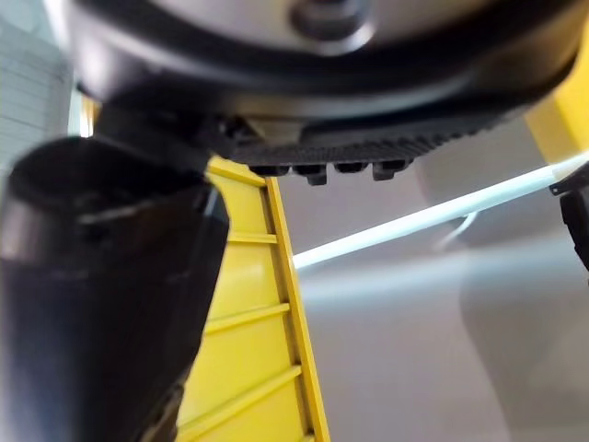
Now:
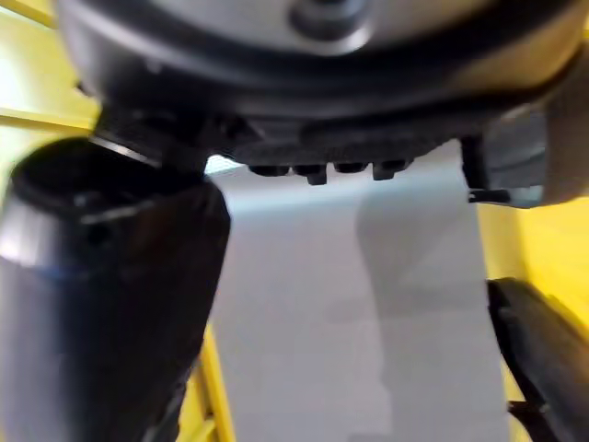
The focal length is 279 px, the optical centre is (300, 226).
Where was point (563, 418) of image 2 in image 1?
out of view
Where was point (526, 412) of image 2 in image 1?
out of view
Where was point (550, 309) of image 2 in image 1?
out of view
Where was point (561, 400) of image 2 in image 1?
out of view
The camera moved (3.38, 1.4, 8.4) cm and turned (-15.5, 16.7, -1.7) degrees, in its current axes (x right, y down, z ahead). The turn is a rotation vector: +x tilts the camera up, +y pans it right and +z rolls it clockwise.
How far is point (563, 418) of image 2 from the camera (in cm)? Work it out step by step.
In image 1: out of view, so can't triangulate
Depth by eye ≈ 13.7 cm
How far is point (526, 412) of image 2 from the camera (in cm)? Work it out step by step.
In image 1: out of view, so can't triangulate
Depth by eye ≈ 16.9 cm
